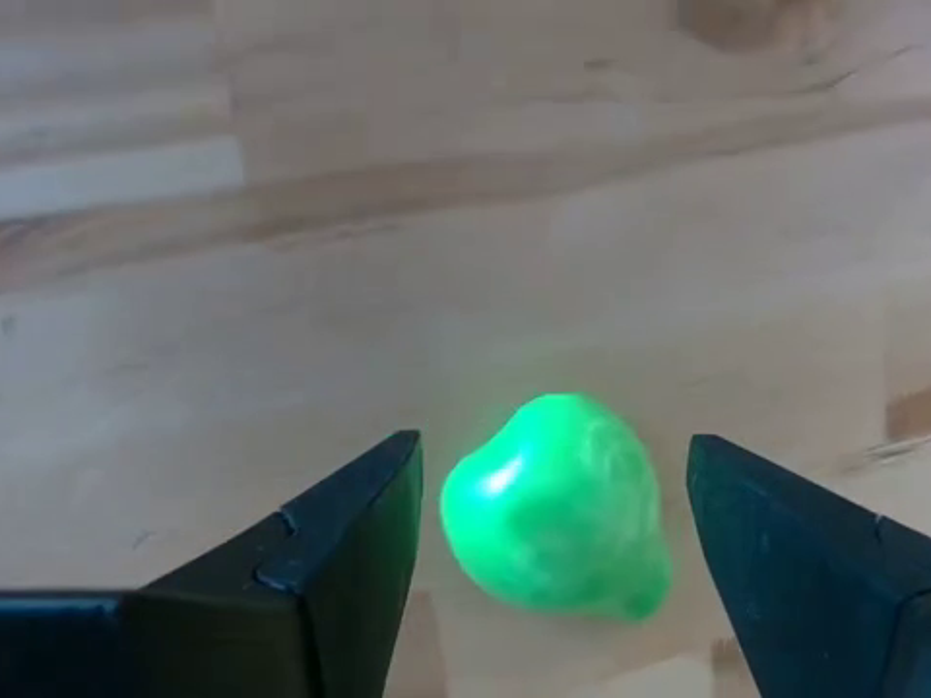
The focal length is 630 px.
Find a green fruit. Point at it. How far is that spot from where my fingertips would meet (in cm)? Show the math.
Where the fingertips would meet: at (553, 464), depth ≈ 11.0 cm
Green fruit: at (549, 501), depth ≈ 12.5 cm
Forward = object depth − fingertip depth = 12.5 − 11.0 = 1.5 cm
Right of the fingertips ≈ 0.1 cm
Down from the fingertips ≈ 1.0 cm
Total distance = √(forward² + right² + down²) = √(1.5² + 0.1² + 1.0²) = 1.8 cm
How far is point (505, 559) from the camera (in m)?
0.13
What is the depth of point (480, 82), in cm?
12.3
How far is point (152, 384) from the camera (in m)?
0.12
